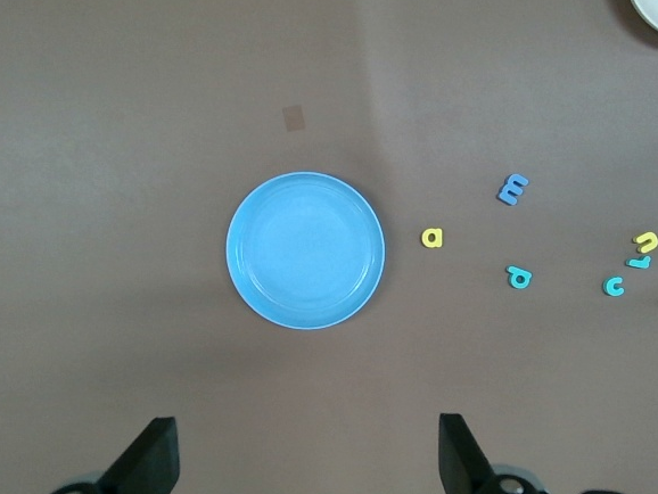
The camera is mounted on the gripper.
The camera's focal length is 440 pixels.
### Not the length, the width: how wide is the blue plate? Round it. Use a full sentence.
The real-world width of the blue plate is close to 0.20m.

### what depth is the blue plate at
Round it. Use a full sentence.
Looking through the camera, the blue plate is about 0.57m away.

